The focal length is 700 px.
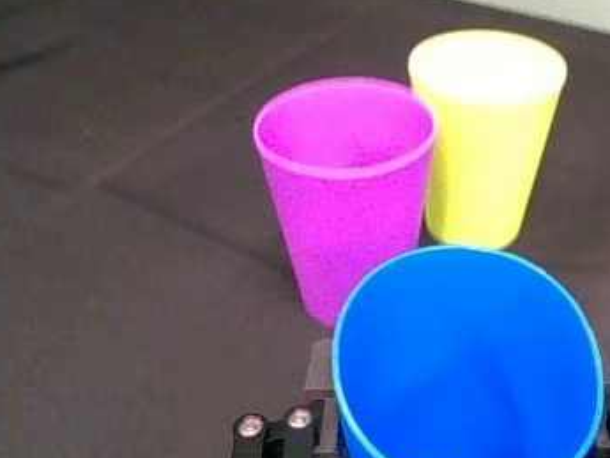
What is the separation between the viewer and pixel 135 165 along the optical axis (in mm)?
382

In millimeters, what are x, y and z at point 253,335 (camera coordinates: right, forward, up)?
(-19, 279, -41)

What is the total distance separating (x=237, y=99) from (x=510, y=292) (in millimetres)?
288

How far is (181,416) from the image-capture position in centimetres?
25.2

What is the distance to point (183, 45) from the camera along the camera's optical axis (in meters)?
0.502

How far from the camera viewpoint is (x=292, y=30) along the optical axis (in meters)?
0.514

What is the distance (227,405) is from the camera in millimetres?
254

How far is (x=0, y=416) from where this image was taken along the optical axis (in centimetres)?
26.0

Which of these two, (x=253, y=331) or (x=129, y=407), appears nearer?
(x=129, y=407)

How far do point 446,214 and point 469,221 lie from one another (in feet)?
0.035

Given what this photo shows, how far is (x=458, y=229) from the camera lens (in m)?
0.298

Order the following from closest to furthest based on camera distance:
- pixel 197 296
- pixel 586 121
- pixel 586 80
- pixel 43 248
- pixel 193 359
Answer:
pixel 193 359
pixel 197 296
pixel 43 248
pixel 586 121
pixel 586 80

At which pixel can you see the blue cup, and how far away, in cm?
(467, 368), 19.5 cm

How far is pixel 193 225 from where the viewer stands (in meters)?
0.337

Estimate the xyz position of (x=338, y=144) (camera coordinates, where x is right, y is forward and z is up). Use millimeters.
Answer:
(14, 278, 34)

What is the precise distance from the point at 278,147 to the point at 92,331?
104 millimetres

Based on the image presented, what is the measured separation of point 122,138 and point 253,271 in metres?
0.141

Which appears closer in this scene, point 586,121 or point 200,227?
point 200,227
